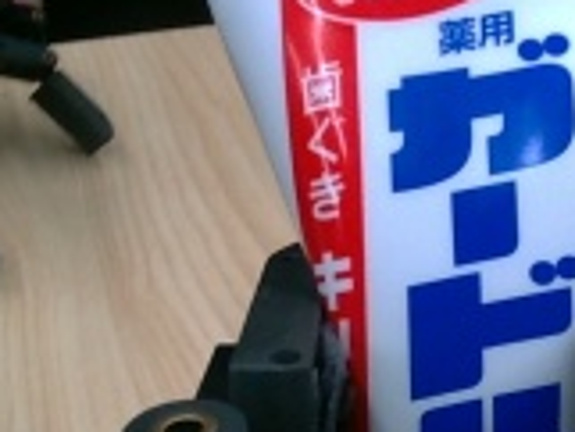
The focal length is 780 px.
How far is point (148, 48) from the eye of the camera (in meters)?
0.489

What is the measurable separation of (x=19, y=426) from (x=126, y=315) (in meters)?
0.061

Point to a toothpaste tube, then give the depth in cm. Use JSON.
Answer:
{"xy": [469, 223], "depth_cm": 7.6}

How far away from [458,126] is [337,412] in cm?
3.1

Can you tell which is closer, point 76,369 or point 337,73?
point 337,73

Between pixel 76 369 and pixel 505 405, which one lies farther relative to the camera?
pixel 76 369

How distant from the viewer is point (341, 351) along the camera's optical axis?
0.080 meters

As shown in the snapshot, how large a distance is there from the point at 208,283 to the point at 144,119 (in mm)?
129

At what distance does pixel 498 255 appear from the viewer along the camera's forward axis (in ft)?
0.251

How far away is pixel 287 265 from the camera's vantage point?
0.302 ft

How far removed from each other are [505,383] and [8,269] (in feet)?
0.994

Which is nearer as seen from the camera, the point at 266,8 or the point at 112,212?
the point at 266,8

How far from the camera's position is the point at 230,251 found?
361 millimetres

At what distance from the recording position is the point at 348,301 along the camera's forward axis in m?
0.079

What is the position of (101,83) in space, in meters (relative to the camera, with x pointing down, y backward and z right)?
(-0.074, -0.459, -0.103)

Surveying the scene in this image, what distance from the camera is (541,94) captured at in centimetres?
7.2

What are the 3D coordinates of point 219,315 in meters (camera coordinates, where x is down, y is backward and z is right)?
(0.042, -0.331, -0.027)

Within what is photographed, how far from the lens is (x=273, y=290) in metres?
0.086
